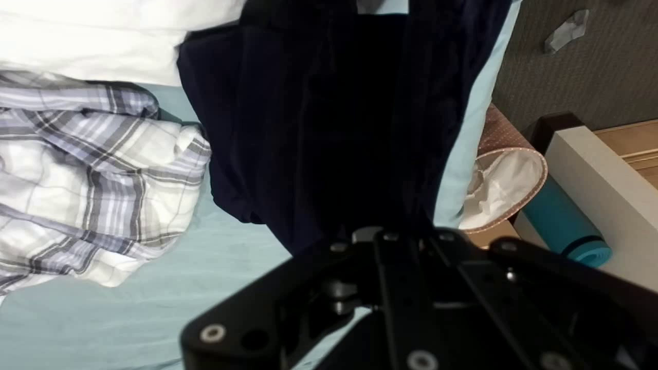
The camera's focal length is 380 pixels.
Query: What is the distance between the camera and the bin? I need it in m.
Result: 1.327m
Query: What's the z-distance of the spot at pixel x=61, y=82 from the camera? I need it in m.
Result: 0.330m
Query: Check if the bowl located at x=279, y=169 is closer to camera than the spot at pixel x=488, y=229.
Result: no bowl in this image
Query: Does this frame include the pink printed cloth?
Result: no
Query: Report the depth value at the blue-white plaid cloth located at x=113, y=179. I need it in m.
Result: 0.398m
